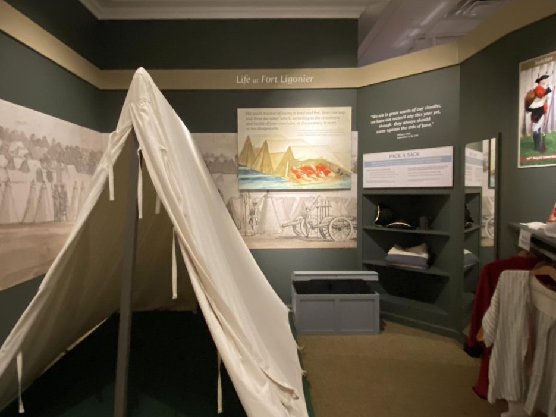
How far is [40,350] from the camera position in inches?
63.7

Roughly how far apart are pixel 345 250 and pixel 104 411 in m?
2.35

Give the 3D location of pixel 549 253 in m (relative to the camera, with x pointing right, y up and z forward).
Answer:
(1.35, -0.23, 1.67)

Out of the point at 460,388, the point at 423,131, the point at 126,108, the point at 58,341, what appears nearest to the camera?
the point at 126,108

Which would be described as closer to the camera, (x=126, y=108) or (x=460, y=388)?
(x=126, y=108)

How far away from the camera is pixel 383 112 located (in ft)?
10.1

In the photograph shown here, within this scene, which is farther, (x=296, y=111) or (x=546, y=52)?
(x=296, y=111)

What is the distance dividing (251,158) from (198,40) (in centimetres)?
125

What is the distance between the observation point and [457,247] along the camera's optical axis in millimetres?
2760

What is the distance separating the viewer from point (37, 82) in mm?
2182

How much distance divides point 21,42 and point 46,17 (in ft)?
1.36

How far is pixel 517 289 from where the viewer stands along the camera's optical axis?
170 cm

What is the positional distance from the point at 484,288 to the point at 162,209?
6.98 ft

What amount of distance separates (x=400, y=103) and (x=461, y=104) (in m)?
0.48

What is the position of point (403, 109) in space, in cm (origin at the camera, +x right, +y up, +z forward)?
(112, 89, 298)

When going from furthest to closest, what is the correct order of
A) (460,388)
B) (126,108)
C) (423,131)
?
(423,131) > (460,388) > (126,108)

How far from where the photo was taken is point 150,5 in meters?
3.04

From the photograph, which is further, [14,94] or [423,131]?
[423,131]

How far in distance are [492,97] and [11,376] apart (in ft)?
11.1

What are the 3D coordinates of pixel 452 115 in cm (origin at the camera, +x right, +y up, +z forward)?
(144, 77, 277)

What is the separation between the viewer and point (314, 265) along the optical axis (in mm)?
3322

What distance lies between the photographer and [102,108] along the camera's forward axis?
3.11 meters

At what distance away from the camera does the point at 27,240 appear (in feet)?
6.78
